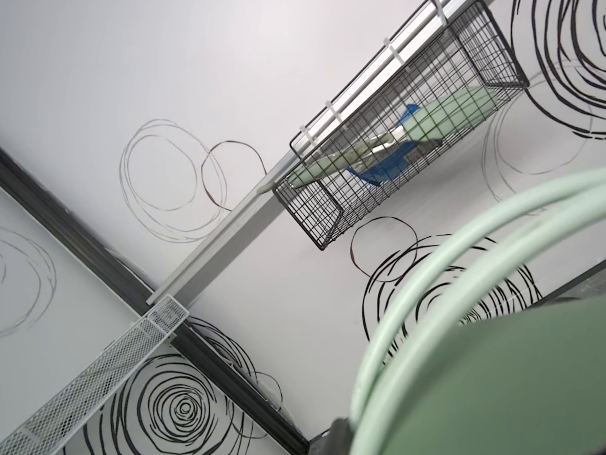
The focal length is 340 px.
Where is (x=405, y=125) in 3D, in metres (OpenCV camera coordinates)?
(0.103, -0.095, 0.327)

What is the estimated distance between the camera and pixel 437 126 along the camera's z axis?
0.314 meters

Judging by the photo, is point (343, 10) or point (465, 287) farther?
point (343, 10)

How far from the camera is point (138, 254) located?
0.717 m

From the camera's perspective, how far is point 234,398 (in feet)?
2.369

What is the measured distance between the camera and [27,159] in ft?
2.314

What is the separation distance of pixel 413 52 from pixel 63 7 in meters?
0.529

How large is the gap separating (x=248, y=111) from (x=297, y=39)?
12.6cm

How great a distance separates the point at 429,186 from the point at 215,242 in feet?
1.223

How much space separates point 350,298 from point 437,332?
57.5 centimetres

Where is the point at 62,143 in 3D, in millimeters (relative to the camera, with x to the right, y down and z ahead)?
(-410, -136, 674)

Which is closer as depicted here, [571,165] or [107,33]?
[571,165]

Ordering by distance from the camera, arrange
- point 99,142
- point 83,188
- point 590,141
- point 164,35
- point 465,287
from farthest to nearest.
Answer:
point 83,188, point 99,142, point 164,35, point 590,141, point 465,287

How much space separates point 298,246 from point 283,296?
10.9 cm

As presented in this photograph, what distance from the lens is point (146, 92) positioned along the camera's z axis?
1.964ft

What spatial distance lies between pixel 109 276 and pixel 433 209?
60.8cm

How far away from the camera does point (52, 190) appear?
717 millimetres

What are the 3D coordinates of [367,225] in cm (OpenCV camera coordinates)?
(11.4, -0.2, 57.5)

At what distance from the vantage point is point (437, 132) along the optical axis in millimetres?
317

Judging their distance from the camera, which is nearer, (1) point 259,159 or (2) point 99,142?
(1) point 259,159

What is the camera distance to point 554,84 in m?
0.424

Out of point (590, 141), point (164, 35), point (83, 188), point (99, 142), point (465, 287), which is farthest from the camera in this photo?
point (83, 188)

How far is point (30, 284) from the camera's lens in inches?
24.57
